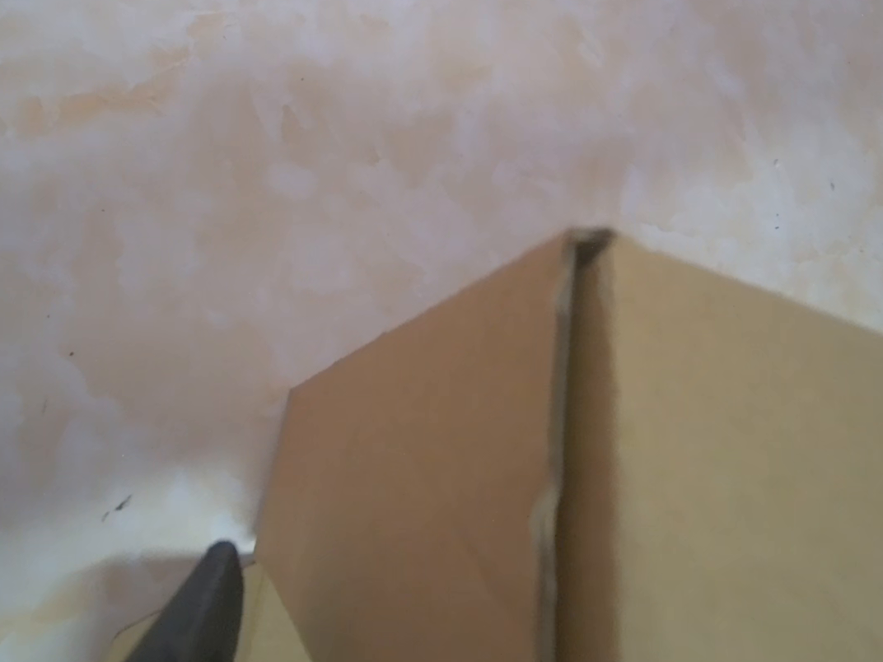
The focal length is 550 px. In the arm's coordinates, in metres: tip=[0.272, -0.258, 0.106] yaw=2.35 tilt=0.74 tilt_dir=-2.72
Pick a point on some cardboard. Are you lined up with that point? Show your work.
Cardboard: at (533, 557)
Going straight down, the gripper lands at: (283, 485)
Gap right in the picture: about -0.002 m
Gap up in the picture: about 0.016 m (measured parallel to the ground, though from here the point appears below the landing spot)
Picture right, in the arm's axes = (cos(yaw), sin(yaw)) = (cos(2.35), sin(2.35)) = (-0.703, 0.711)
Picture up, in the arm's axes = (-sin(yaw), cos(yaw)) = (-0.711, -0.703)
Move = gap right * picture right + gap up * picture up = -0.002 * (-0.703, 0.711) + 0.016 * (-0.711, -0.703) = (-0.010, -0.013) m
Goal = tip + move = (0.272, -0.258) + (-0.010, -0.013) = (0.262, -0.271) m
Length of the move = sqrt((-0.010)^2 + (-0.013)^2) = 0.016 m
Lined up (within 0.02 m)? 0.016 < 0.02, so yes
